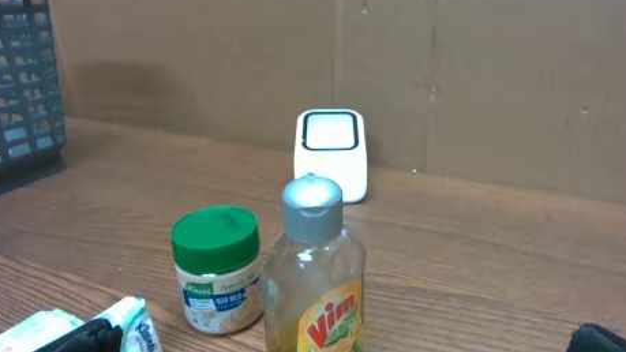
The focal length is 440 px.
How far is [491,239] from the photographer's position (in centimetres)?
46.9

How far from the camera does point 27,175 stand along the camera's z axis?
0.649 meters

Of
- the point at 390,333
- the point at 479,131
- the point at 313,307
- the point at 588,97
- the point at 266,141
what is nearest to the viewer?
the point at 313,307

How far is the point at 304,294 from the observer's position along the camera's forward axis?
0.231 metres

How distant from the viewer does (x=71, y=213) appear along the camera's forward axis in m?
0.567

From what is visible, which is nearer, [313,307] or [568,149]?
[313,307]

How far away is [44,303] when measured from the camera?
41.0 centimetres

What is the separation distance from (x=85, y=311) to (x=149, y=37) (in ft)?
1.854

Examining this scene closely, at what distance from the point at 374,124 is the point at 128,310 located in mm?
439

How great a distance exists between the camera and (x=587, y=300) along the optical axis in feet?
1.204

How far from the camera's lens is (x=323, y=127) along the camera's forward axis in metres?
0.587

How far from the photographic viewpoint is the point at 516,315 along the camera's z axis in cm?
35.7

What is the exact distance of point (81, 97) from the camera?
0.976 meters

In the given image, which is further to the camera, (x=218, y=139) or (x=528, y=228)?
(x=218, y=139)

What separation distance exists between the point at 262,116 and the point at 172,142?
0.175 meters

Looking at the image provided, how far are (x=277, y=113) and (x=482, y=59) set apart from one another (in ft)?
1.105

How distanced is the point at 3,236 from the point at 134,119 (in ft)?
1.425

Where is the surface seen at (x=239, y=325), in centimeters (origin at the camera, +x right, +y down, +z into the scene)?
(-5.7, 11.9, 35.8)

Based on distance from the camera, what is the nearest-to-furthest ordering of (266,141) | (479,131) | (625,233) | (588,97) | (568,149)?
(625,233) → (588,97) → (568,149) → (479,131) → (266,141)

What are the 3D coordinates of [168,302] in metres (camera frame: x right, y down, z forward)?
(-0.126, 0.112, 0.403)

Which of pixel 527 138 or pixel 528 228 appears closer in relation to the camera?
pixel 528 228

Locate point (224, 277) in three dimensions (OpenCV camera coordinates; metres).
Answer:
(-0.064, 0.075, 0.334)

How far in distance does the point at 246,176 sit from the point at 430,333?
380 mm
